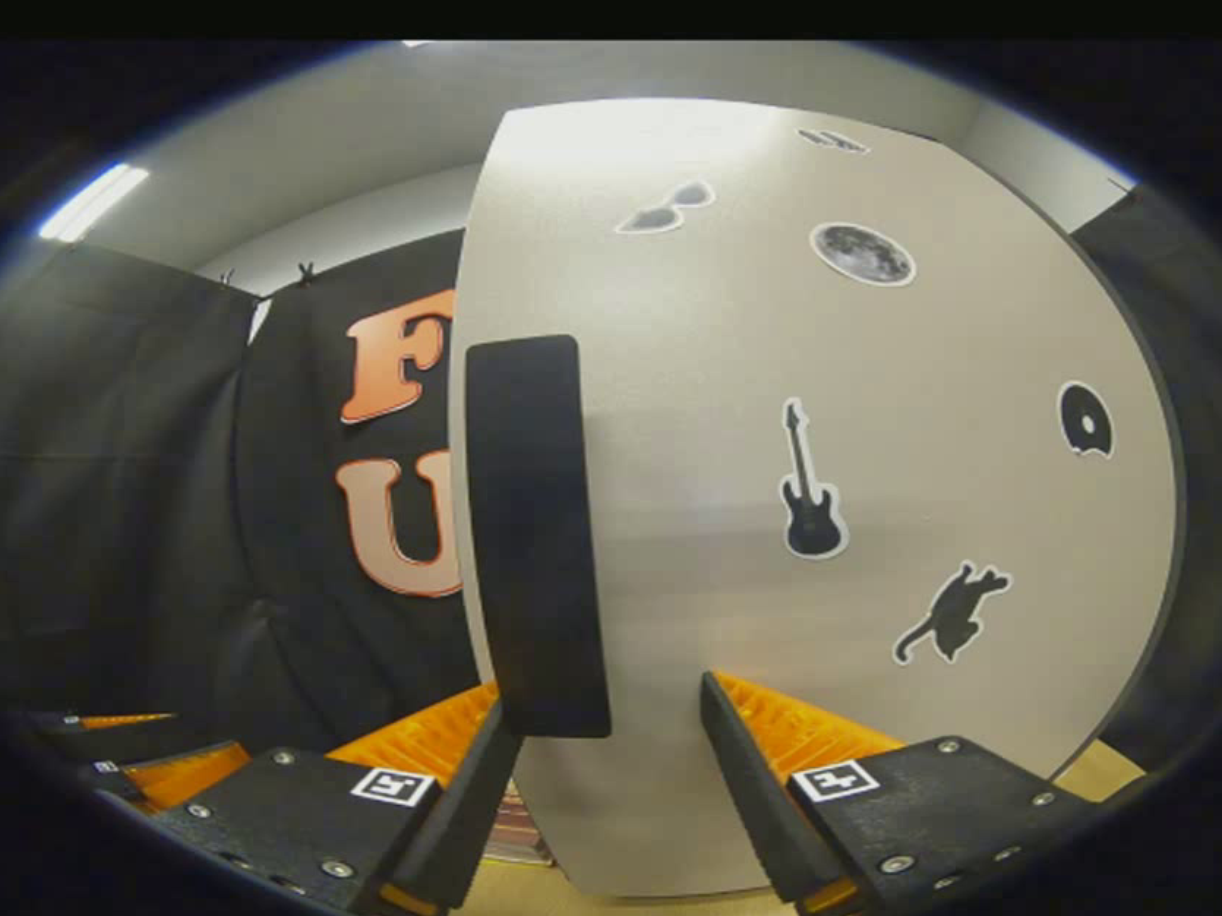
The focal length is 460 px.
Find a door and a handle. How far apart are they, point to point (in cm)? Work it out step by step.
Door: pixel (839, 666), depth ≈ 14.1 cm
Handle: pixel (534, 546), depth ≈ 11.3 cm
Difference across the image ≈ 11.4 cm
Depth difference = 14.1 - 11.3 = 2.8 cm
Straight-line distance = √(difference across the image² + depth difference²) = √(11.4² + 2.8²) = 11.7 cm
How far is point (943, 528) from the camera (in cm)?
13.9
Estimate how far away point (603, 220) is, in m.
0.154
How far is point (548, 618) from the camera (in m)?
0.114
